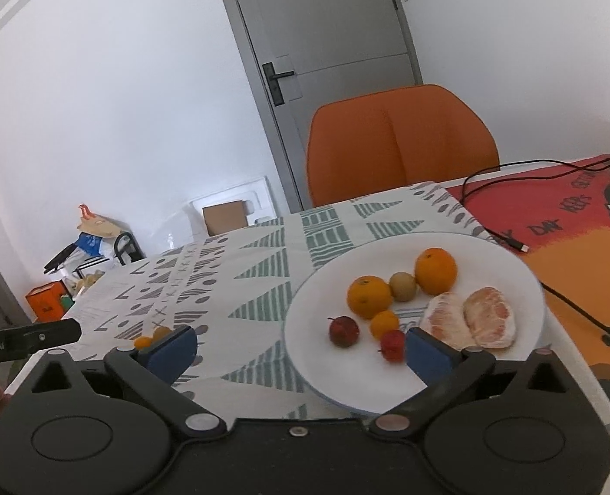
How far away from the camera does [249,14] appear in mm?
1331

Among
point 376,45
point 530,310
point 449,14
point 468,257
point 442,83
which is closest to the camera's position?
point 530,310

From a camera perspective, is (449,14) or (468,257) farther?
(449,14)

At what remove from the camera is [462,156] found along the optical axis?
2.288 feet

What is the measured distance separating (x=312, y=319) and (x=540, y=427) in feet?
0.741

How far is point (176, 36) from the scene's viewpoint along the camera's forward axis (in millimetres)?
1362

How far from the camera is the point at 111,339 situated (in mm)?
357

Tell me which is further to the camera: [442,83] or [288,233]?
[442,83]

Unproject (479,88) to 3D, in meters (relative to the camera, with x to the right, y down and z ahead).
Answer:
(0.665, -0.607, 0.994)

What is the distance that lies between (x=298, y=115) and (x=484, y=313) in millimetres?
1566

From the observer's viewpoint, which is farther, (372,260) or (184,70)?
(184,70)

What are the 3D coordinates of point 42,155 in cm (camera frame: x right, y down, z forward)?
(-175.6, -62.6, 158.1)

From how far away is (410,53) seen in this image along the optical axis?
4.683 ft

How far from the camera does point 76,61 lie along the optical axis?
1350 mm

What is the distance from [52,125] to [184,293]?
2.024 meters

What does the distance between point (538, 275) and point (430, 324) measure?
0.489 feet

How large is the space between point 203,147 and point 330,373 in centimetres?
167.4

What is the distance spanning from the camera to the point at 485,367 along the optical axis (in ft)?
0.239

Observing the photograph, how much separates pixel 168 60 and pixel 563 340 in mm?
1890

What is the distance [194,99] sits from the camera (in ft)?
5.024

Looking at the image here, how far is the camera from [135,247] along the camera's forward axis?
1863mm

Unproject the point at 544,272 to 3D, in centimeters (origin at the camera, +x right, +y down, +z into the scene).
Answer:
(24.4, 2.5, 26.3)

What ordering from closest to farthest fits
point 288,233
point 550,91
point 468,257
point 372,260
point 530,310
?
point 530,310
point 468,257
point 372,260
point 288,233
point 550,91
